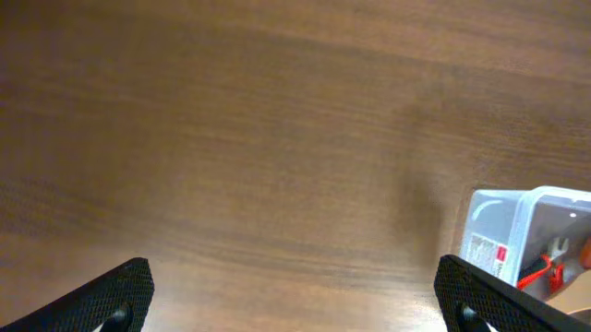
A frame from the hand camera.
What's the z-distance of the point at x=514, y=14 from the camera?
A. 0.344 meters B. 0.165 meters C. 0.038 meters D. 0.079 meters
A.

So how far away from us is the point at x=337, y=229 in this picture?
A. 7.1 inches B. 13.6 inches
B.

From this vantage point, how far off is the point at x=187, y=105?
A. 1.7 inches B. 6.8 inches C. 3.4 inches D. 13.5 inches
D.

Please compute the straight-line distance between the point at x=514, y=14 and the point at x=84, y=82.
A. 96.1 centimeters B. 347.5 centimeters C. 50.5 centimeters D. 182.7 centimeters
C.

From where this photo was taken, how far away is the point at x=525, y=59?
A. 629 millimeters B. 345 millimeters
B.

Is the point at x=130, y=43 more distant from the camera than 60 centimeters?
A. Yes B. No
B.

